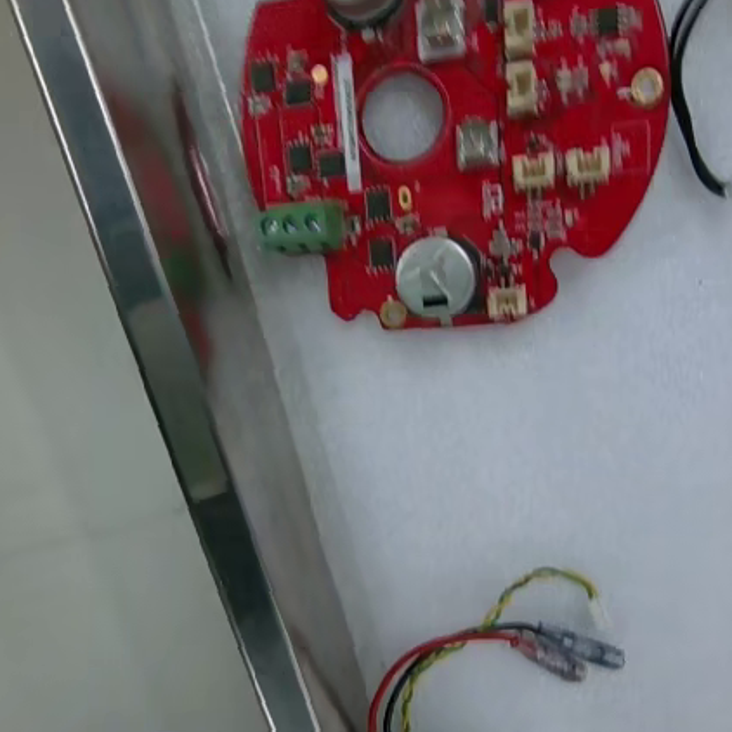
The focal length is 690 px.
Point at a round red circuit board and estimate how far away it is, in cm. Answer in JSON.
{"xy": [455, 96], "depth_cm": 14.3}
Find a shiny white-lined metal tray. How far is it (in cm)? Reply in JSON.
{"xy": [151, 304], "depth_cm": 13.8}
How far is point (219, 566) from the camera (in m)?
0.149
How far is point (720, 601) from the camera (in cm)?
17.7
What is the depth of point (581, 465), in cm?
17.0
